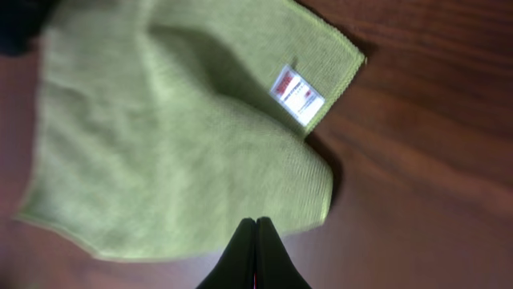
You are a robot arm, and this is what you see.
(1) If the robot picked up the cloth near x=175, y=156, which horizontal direction would it need to carry it to reach the white tag?
Solution: Right
(2) Hey, quick question: would the white tag be too wide for the gripper if the fingers open to 4.4 cm?
Solution: No
(3) Toward the cloth near x=175, y=156 in the image: is the white tag moved up or down?
Solution: Down
